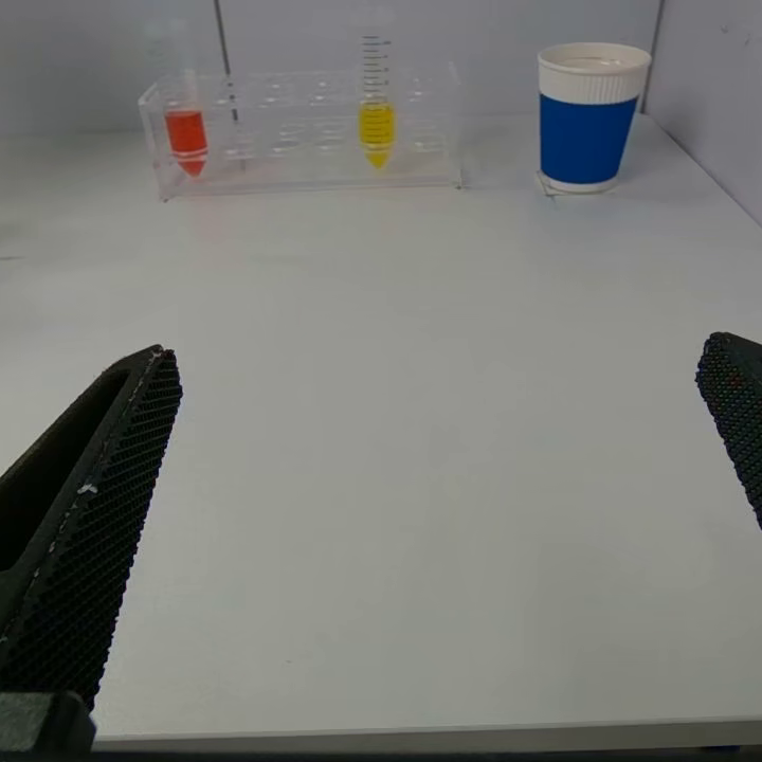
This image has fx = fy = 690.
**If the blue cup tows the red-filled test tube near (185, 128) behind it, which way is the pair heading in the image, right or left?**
right

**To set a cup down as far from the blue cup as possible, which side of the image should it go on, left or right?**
left

